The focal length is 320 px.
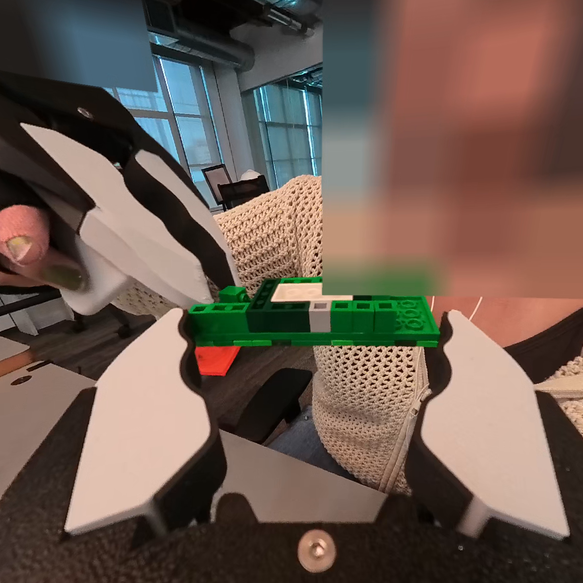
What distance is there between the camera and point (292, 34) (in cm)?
488.2

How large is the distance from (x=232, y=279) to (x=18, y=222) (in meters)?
0.079

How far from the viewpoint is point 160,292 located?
0.446ft

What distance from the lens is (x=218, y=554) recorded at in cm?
4.5

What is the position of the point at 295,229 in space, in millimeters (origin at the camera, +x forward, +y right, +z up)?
(383, 6, 67)

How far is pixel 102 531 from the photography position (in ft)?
0.174

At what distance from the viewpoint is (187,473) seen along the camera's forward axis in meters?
0.062

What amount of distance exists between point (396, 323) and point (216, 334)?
0.071 m

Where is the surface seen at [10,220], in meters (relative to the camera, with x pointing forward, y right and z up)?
(0.124, -0.098, 0.023)

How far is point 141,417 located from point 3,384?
83.9 cm

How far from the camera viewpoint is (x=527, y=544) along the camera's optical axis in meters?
0.046

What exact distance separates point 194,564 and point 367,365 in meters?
0.327

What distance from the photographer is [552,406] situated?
73 millimetres

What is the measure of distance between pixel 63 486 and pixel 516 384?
107mm

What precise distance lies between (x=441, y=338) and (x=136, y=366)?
10.1cm

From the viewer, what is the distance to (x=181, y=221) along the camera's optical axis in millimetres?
165

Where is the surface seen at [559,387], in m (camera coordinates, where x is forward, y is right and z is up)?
(0.213, 0.195, -0.072)

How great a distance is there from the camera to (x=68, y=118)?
0.506 ft
